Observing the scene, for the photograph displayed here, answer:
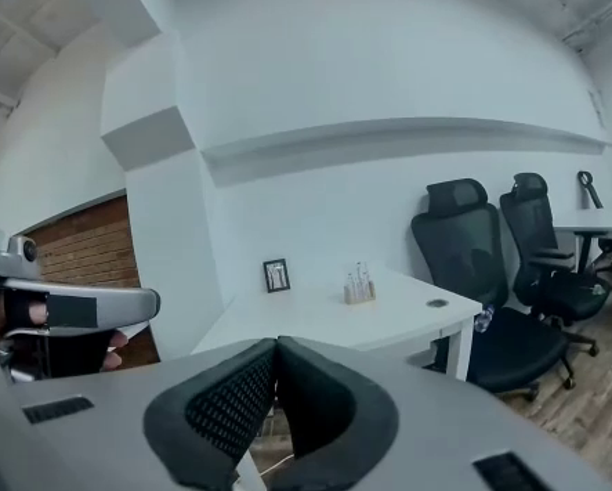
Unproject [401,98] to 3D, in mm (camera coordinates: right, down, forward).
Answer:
(489, -714, 874)

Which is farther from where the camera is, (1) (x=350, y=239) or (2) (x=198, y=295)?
(1) (x=350, y=239)

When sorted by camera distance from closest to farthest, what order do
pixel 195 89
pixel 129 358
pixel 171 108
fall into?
1. pixel 171 108
2. pixel 195 89
3. pixel 129 358

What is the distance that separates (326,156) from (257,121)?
386mm

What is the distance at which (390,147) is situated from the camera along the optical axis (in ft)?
3.426

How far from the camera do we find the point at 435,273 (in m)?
0.958

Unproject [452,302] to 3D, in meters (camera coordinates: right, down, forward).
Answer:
(0.439, 0.169, 0.562)

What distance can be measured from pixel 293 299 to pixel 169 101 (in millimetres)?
960

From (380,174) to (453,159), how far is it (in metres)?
0.514

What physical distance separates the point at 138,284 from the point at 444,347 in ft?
4.865

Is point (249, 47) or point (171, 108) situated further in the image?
point (249, 47)

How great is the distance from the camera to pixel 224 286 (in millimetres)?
875

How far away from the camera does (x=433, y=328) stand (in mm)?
491

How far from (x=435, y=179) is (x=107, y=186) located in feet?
6.017

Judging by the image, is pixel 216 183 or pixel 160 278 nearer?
pixel 160 278

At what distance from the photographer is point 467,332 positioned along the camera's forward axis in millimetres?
516

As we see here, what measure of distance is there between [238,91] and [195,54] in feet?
1.299

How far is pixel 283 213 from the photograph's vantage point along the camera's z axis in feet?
3.342

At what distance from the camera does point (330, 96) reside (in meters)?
0.847

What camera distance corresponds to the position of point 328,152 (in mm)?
1019

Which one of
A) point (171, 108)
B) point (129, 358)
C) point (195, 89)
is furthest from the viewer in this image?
point (129, 358)

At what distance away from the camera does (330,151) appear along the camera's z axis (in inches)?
40.15

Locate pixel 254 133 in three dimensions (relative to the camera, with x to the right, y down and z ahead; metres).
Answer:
(-0.217, -0.493, 0.831)
